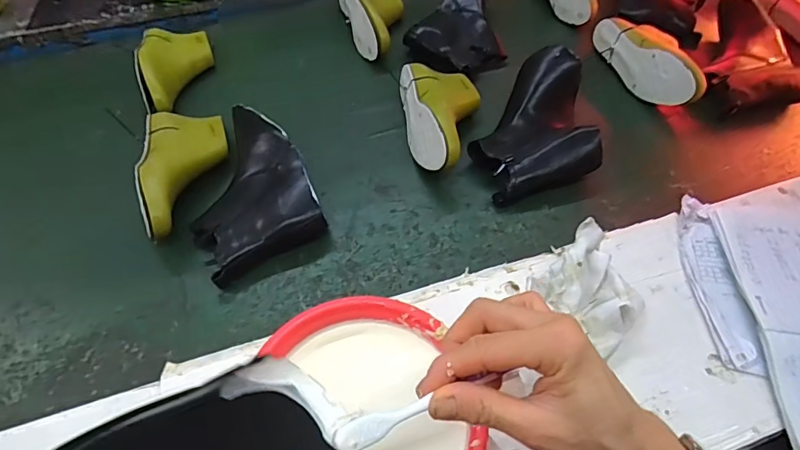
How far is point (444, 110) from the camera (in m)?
0.660
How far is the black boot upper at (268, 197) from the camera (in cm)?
63.7
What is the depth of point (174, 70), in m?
0.760
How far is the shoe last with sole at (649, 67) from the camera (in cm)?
79.1
